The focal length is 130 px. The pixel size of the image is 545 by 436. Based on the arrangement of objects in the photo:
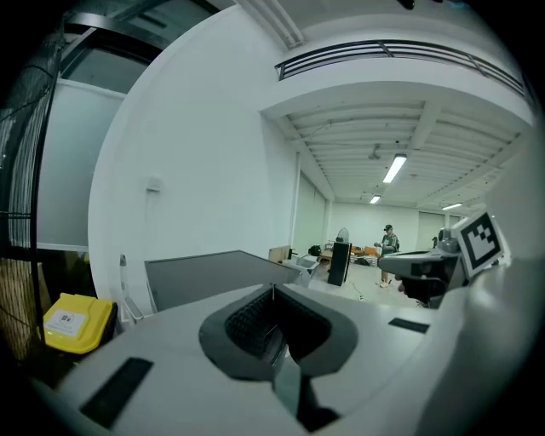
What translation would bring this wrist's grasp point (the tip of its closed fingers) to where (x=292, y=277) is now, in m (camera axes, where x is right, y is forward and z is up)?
(0.087, 0.438, -0.197)

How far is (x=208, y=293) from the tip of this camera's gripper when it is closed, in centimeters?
35.1

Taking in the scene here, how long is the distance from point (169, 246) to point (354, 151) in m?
3.20

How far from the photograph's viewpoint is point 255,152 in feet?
4.41

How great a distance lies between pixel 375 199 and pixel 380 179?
1128 millimetres

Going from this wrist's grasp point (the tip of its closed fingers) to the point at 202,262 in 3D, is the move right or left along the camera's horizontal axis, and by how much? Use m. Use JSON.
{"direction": "left", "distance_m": 0.351}

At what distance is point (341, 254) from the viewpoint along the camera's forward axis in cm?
286.8

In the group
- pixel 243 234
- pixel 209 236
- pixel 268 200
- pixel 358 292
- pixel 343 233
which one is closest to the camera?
pixel 209 236

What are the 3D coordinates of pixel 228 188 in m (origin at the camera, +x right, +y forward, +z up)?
(-0.384, 1.111, 0.298)

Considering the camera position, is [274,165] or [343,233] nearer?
[274,165]

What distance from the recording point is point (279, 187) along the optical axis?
1.86 metres

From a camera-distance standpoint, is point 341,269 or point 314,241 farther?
point 314,241

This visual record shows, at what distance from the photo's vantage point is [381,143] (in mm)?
1638

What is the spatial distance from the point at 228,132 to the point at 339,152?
7.786 feet

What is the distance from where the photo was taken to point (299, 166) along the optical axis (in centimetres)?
232.0

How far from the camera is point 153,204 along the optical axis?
63.2cm

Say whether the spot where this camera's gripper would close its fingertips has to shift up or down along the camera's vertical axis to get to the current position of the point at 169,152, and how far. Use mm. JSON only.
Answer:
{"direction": "up", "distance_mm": 513}

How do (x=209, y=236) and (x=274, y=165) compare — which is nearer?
(x=209, y=236)

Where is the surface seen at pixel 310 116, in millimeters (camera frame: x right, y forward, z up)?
(580, 1551, 1565)

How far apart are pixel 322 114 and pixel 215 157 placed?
5.403 ft

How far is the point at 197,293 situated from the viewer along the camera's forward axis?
330 mm

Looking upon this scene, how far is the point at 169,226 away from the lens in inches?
28.59

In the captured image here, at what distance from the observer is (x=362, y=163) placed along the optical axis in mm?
2535

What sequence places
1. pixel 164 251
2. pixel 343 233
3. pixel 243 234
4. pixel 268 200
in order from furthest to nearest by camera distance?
pixel 343 233, pixel 268 200, pixel 243 234, pixel 164 251

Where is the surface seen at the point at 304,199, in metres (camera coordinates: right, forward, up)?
(0.853, 3.227, 0.564)

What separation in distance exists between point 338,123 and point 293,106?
2.835 feet

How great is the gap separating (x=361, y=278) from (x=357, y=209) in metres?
3.25
